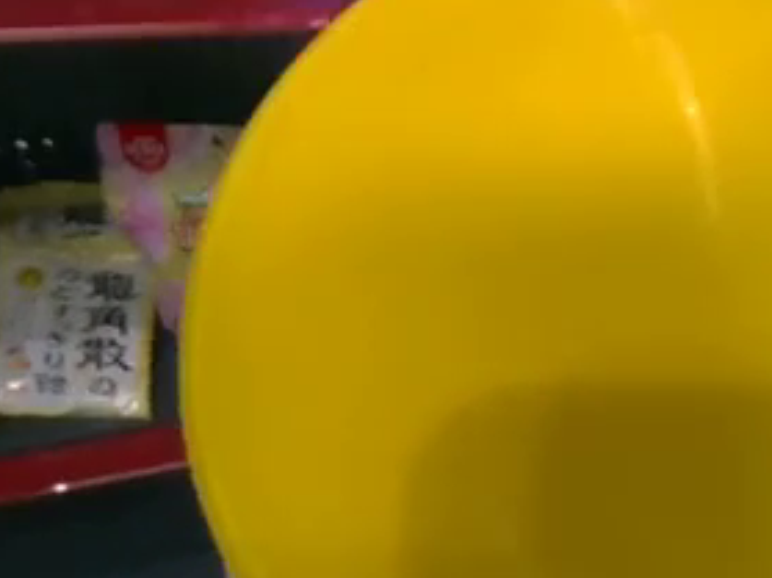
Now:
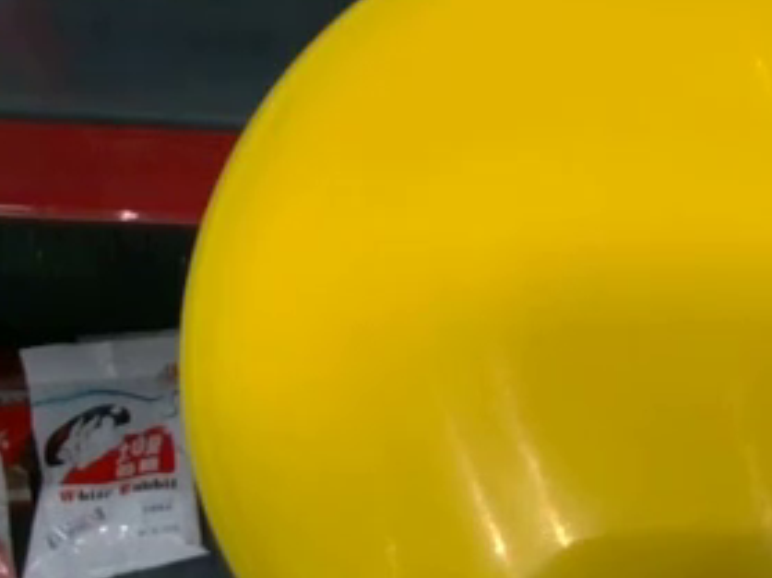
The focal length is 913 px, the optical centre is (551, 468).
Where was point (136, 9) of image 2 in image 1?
out of view
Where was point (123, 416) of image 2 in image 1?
out of view
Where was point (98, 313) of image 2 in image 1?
out of view
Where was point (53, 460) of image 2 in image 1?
out of view
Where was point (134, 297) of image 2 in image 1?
out of view
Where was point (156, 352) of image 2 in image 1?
out of view
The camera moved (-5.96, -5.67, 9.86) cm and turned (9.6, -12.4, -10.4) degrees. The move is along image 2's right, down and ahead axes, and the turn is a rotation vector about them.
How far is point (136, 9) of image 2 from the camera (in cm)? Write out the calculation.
Match in image 1: out of view, so can't triangulate
Depth by eye ≈ 46.3 cm
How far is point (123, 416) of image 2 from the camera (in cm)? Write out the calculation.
Match in image 1: out of view, so can't triangulate
Depth by eye ≈ 75.6 cm
